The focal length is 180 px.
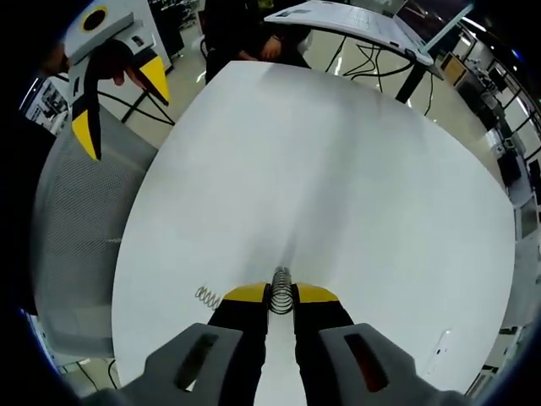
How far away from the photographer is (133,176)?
221 millimetres

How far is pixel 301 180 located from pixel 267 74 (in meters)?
0.246

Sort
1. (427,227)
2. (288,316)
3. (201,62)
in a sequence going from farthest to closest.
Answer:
(201,62)
(427,227)
(288,316)

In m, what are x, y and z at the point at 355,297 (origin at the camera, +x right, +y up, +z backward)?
(0.094, -0.109, -0.181)

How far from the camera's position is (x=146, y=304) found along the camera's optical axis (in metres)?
0.172

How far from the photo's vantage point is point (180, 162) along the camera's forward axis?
0.230 metres

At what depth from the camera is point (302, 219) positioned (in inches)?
8.18

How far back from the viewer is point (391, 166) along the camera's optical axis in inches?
9.08

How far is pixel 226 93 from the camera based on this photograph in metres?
0.271

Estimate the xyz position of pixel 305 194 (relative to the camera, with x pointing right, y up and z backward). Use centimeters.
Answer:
(3.4, 1.6, -21.6)

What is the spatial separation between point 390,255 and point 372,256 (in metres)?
0.030

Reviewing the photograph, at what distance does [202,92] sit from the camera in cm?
27.5

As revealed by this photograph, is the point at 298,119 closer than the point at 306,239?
No

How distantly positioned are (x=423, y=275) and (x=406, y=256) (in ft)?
0.171

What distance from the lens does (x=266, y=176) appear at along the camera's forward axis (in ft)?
0.731

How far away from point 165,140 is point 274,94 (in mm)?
203

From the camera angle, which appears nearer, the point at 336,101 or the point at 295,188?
the point at 295,188
